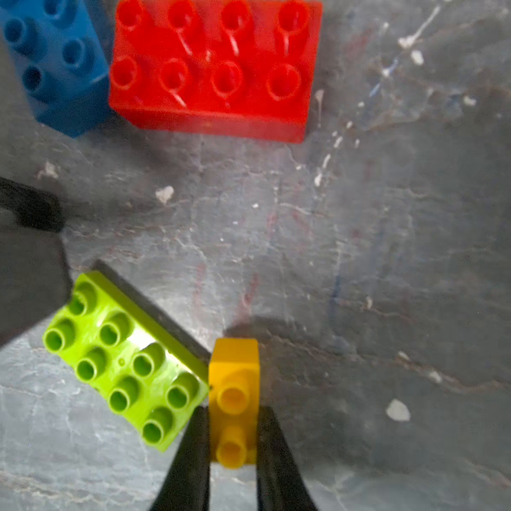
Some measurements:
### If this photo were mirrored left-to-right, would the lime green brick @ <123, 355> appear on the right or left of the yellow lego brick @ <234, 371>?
Right

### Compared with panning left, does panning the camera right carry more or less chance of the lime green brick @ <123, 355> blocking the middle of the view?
Less

